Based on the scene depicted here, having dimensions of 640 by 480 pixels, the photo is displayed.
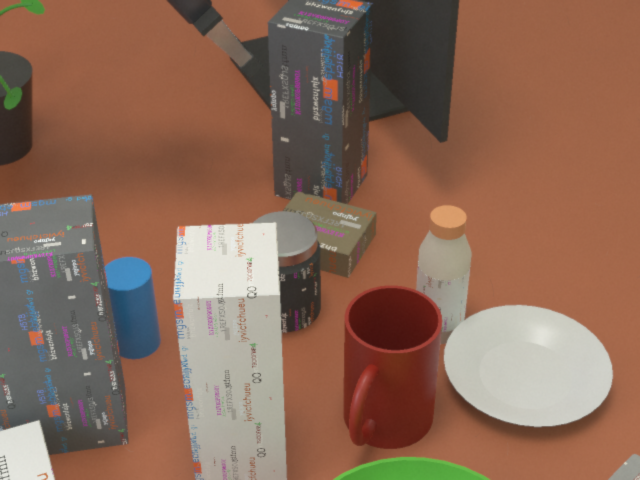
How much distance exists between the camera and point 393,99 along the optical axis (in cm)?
126.7

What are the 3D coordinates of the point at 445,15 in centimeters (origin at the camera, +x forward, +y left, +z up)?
(99.2, -11.4, 20.3)

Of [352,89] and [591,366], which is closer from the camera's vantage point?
[591,366]

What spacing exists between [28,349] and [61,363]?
0.028 m

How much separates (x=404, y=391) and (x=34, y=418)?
28.8cm

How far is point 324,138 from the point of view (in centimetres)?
106.9

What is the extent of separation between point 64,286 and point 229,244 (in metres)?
0.122

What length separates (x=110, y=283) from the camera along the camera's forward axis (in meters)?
0.916

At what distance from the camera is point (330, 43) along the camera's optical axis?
0.999 m

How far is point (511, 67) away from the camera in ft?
4.396

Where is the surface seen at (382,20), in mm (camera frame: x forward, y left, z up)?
(1114, -64, 223)

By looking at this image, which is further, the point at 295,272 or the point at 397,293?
the point at 295,272

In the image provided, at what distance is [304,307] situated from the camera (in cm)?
96.8

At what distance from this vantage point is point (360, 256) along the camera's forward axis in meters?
1.062

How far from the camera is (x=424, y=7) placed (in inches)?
40.32

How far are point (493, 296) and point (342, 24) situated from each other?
0.947ft

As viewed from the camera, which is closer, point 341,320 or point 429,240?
point 429,240
